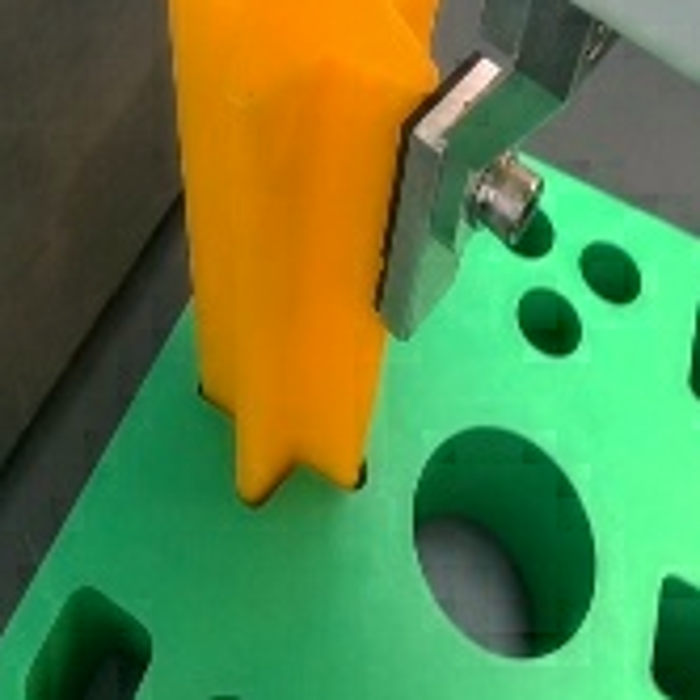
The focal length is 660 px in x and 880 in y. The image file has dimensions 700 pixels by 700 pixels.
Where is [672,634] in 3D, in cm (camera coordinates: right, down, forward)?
(9.8, 6.6, 21.5)

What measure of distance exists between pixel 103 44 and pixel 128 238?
0.061 metres

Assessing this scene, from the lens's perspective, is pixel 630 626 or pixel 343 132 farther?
pixel 630 626

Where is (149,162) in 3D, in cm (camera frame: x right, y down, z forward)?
(-8.9, -6.2, 28.4)

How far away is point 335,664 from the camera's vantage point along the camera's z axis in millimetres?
179

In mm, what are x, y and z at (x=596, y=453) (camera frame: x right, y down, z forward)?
(77, 24, 217)

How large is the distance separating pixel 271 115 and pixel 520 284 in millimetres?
152

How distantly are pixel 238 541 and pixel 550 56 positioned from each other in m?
0.133

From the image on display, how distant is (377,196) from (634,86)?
0.991 ft

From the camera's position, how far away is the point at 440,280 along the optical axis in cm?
14.0

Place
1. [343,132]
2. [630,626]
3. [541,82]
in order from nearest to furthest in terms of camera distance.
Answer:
[541,82] < [343,132] < [630,626]

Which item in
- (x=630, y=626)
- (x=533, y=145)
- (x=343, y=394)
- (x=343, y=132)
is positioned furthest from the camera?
(x=533, y=145)

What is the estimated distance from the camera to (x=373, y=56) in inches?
4.50

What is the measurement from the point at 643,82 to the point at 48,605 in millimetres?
357

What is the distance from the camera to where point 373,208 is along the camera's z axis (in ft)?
0.430

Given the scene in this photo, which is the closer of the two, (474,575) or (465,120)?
(465,120)

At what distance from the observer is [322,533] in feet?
0.636

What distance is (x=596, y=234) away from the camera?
258mm

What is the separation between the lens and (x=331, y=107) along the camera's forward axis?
0.385 ft

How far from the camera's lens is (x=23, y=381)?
0.788 ft

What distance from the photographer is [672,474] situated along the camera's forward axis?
21.8cm

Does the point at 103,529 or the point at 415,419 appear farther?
the point at 415,419
